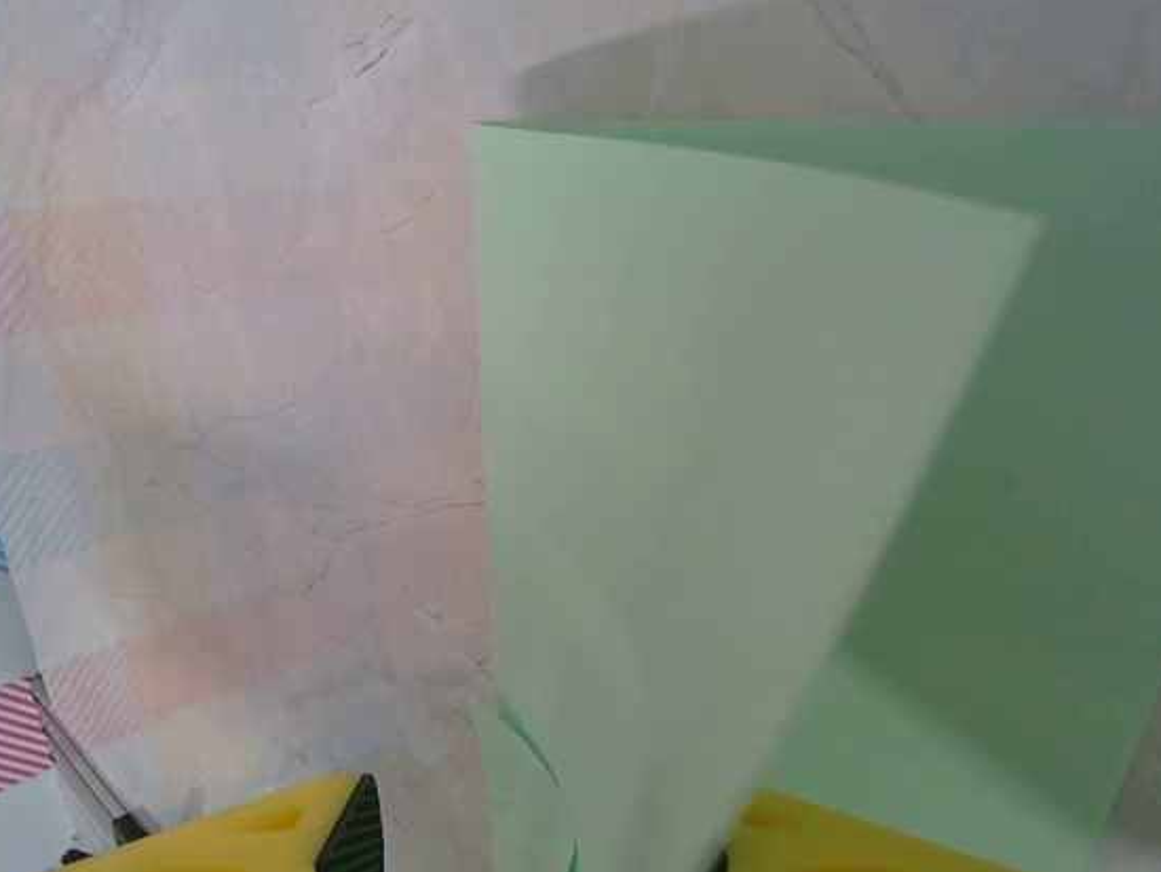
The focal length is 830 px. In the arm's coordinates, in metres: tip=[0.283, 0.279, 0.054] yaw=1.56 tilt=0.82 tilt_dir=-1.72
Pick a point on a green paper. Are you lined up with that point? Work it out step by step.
Green paper: at (976, 712)
Where the gripper would land if lowered vertically: (740, 666)
Gap right in the image ≈ 0.032 m
Gap up in the image ≈ 0.007 m (measured in the arm's xy plane; from this camera angle, the point appears below the landing spot)
Image right, in the arm's axes = (cos(yaw), sin(yaw)) = (cos(1.56), sin(1.56)) = (0.011, 1.000)
Image up, in the arm's axes = (-sin(yaw), cos(yaw)) = (-1.000, 0.011)
Move = gap right * image right + gap up * image up = 0.032 * (0.011, 1.000) + 0.007 * (-1.000, 0.011) = (-0.007, 0.032) m
Target = tip + move = (0.283, 0.279) + (-0.007, 0.032) = (0.276, 0.311) m
Distance to move = sqrt((-0.007)^2 + 0.032^2) = 0.033 m
Lined up (within 0.02 m)? 0.033 >= 0.02, so no
